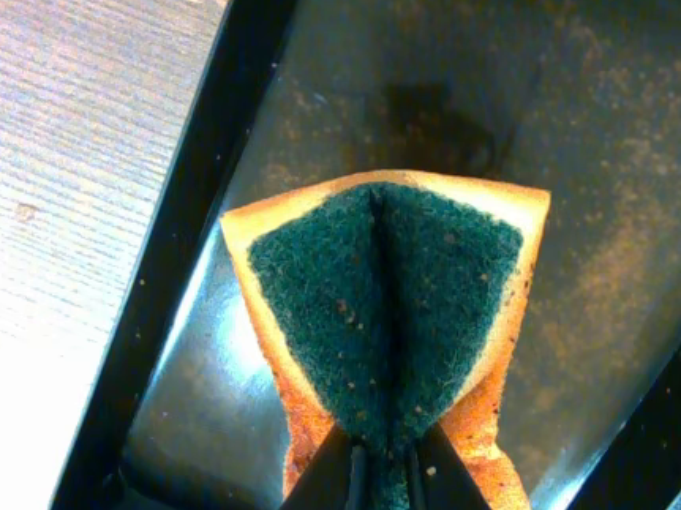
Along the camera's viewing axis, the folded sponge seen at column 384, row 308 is 8.6 cm out.
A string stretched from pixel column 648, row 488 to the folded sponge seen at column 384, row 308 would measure 15.4 cm.
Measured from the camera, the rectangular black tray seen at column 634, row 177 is 16.8 cm away.
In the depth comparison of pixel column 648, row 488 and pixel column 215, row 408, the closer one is pixel column 648, row 488.
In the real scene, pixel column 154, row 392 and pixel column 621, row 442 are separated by 18.7 cm, point to point.
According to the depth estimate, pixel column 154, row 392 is 21.3 cm from the camera.
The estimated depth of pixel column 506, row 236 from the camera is 8.5 cm.
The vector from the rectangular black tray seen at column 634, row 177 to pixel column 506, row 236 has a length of 11.4 cm.
